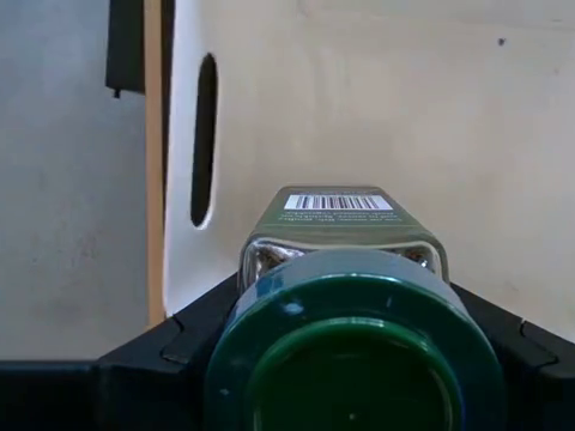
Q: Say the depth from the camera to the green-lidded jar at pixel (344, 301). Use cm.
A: 5.9 cm
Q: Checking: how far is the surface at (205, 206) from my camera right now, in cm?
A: 13.6 cm
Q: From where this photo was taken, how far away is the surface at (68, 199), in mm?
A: 992 mm
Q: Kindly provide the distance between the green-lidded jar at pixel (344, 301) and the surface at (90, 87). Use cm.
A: 102.9 cm
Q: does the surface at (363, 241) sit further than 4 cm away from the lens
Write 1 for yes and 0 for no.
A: 1
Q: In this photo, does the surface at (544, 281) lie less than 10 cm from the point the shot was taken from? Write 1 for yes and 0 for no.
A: 0
